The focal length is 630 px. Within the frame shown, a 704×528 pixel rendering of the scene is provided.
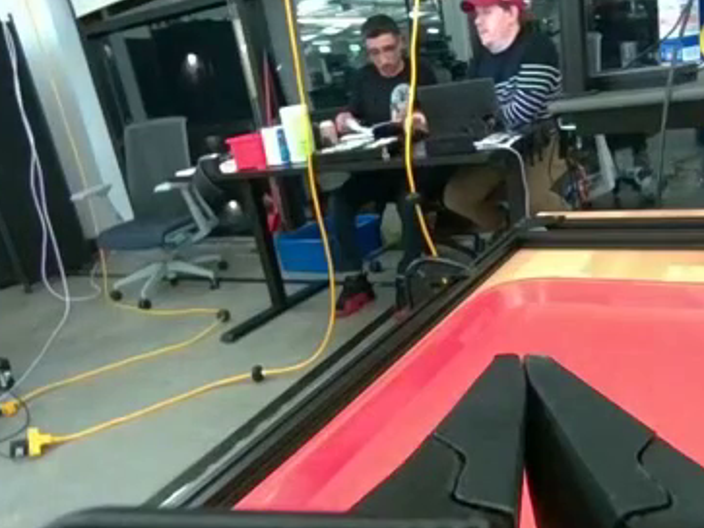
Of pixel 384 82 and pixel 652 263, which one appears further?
pixel 384 82

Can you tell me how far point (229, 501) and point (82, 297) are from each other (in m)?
4.343

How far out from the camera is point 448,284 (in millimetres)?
695

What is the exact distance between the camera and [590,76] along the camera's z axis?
1.157 metres

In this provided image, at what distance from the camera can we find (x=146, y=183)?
4.184m

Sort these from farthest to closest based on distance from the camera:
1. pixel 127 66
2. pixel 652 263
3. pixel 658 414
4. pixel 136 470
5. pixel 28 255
1. pixel 127 66
2. pixel 28 255
3. pixel 136 470
4. pixel 652 263
5. pixel 658 414

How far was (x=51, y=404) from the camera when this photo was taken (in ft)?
9.422

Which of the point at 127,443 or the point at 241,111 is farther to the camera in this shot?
the point at 241,111

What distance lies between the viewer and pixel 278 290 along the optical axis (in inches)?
133.84

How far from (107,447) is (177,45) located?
343.1cm

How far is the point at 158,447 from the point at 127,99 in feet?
12.391

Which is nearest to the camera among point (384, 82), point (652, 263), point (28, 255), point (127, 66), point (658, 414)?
point (658, 414)

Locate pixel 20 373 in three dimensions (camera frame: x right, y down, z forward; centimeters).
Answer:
(-159.8, 53.8, 329.6)

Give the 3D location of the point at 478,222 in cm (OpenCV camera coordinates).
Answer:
(57.4, -18.8, 279.3)

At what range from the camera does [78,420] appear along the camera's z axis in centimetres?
267.3

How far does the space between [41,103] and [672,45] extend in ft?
15.135

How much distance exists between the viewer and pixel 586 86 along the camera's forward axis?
1144mm

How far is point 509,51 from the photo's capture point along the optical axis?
2356 millimetres

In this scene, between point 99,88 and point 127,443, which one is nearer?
point 127,443

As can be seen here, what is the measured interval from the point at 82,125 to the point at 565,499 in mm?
5639

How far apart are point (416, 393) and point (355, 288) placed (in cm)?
276.1

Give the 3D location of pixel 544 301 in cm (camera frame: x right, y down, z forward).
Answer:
(19.6, 3.8, 61.8)

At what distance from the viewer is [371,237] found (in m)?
3.632
